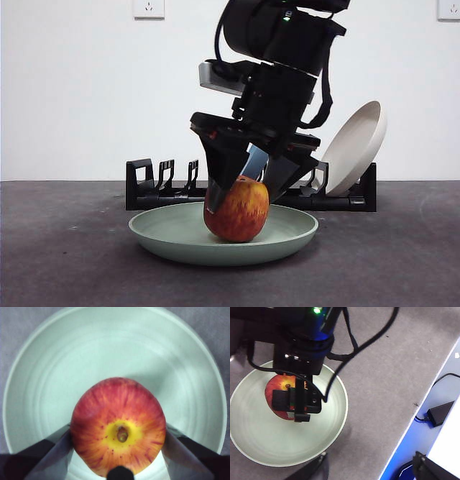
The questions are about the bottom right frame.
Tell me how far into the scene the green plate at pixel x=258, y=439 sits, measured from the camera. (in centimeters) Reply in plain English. Its depth is about 37.9 centimeters.
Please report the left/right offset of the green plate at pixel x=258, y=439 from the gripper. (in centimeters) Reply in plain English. I'd say 18.9 centimeters left.
